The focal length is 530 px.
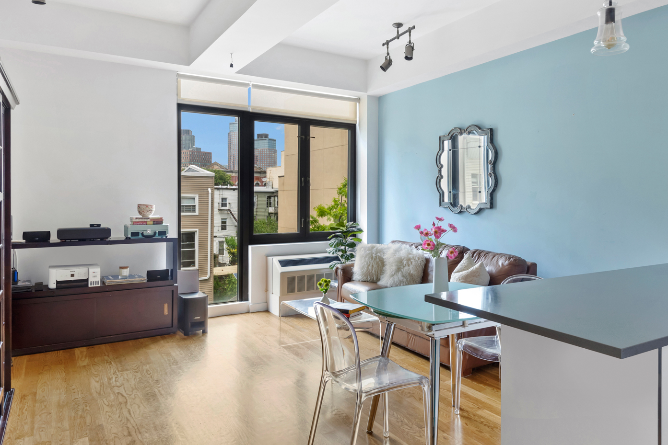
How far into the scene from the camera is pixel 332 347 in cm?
250

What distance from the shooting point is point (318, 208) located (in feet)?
21.0

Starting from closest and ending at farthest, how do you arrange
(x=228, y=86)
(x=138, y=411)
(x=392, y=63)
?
(x=138, y=411)
(x=392, y=63)
(x=228, y=86)

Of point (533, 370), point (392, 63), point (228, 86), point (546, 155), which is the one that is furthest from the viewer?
point (228, 86)

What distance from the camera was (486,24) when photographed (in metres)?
4.16

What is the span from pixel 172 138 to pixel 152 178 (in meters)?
0.45

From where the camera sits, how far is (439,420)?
3022 mm

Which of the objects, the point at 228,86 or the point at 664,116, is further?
the point at 228,86

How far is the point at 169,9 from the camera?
466cm

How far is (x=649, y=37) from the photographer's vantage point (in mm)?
3171

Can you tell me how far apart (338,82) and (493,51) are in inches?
85.1

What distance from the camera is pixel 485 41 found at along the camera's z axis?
417 centimetres

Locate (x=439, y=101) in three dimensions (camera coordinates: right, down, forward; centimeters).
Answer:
(109, -124, 524)

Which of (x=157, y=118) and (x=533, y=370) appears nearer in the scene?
(x=533, y=370)

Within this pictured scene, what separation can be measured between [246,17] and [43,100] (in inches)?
91.0

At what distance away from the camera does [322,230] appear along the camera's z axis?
6.41 meters

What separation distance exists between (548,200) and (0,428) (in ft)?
12.4

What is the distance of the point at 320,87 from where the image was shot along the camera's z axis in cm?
585

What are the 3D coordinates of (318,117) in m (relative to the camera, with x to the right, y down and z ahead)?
(-0.16, -1.25, 6.30)

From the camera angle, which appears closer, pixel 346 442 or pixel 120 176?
pixel 346 442

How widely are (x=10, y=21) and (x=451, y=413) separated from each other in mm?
4419

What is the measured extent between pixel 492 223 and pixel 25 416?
358 cm

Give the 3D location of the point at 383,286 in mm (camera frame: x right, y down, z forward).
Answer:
(483, 590, 4939)
